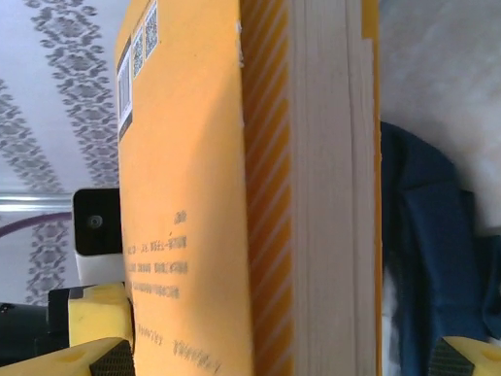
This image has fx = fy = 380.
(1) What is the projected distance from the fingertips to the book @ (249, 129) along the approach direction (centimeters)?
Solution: 1cm.
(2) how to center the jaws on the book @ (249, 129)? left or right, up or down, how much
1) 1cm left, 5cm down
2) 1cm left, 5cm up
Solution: 2
